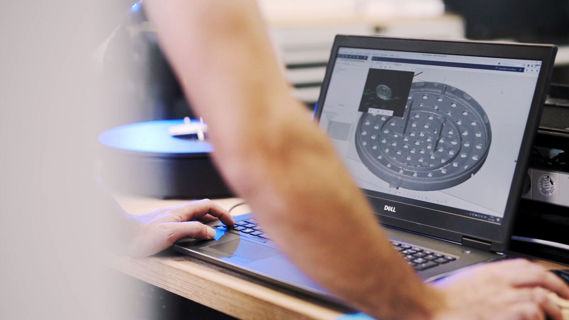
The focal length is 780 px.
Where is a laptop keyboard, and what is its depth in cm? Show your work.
Location: (403, 249)
Endpoints: (218, 223), (455, 259)
Apparent size = sqrt((455 - 218)**2 + (259 - 223)**2) = 240 px
True size ~ 27.4 cm
Distance from the camera = focal length * true size / apparent size = 780 * 27.4 / 240 = 89.0 cm
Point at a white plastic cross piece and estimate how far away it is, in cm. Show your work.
Location: (189, 129)
Endpoints: (168, 129), (207, 129)
Apparent size = 207 - 168 = 39 px
True size ~ 6.4 cm
Distance from the camera = focal length * true size / apparent size = 780 * 6.4 / 39 = 128.0 cm
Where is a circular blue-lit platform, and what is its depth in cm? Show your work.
Location: (158, 163)
Endpoints: (103, 148), (230, 191)
Apparent size = sqrt((230 - 103)**2 + (191 - 148)**2) = 134 px
True size ~ 19.9 cm
Distance from the camera = focal length * true size / apparent size = 780 * 19.9 / 134 = 115.8 cm
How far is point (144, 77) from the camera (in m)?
1.581
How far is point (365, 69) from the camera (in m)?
1.060
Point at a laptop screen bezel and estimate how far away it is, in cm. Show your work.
Location: (440, 218)
Endpoints: (444, 40), (474, 238)
Apparent size = sqrt((474 - 444)**2 + (238 - 40)**2) = 200 px
True size ~ 24.4 cm
Distance from the camera = focal length * true size / apparent size = 780 * 24.4 / 200 = 95.2 cm
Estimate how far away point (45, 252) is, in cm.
83.3
